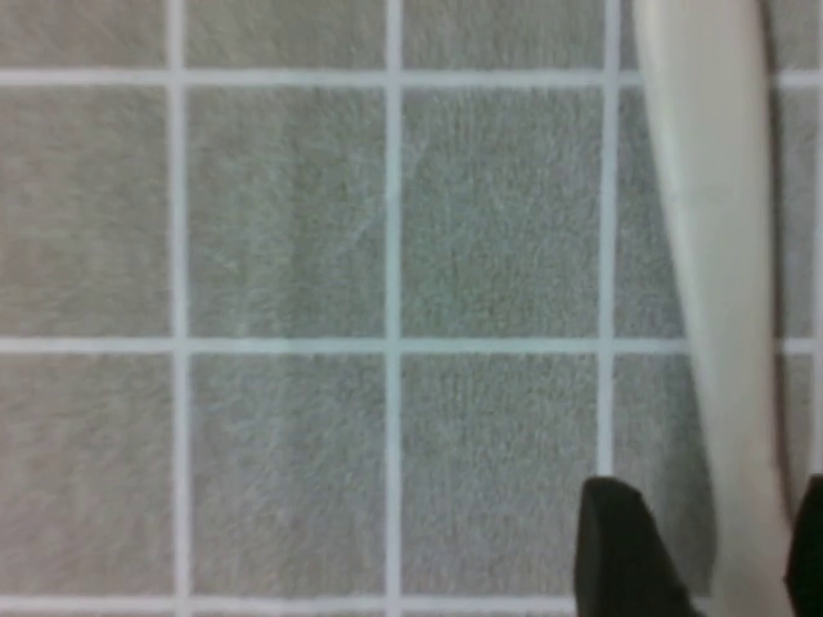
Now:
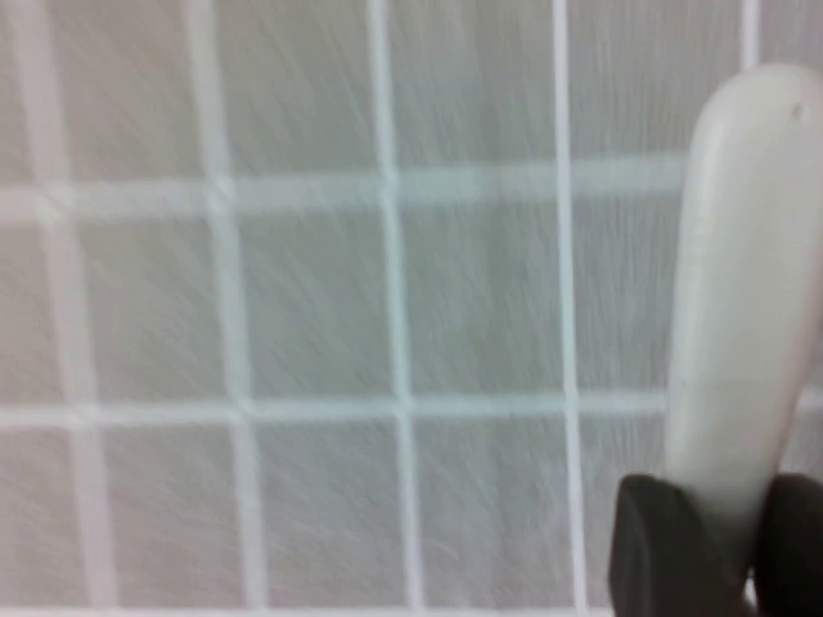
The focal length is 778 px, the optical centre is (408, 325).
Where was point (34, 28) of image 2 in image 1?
out of view
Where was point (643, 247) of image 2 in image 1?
out of view
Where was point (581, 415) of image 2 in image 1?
[409, 106]
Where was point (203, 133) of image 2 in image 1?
out of view
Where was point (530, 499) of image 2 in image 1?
[341, 215]
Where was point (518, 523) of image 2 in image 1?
[326, 247]
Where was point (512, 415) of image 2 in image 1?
[321, 103]
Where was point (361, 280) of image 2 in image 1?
out of view
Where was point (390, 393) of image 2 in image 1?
[160, 68]
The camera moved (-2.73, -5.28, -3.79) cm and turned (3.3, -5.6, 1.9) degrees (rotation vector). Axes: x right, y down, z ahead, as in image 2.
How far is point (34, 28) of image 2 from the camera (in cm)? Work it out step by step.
Match in image 1: out of view, so can't triangulate
Depth: about 19.2 cm
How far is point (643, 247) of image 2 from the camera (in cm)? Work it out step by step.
Match in image 1: out of view, so can't triangulate
Depth: about 18.3 cm
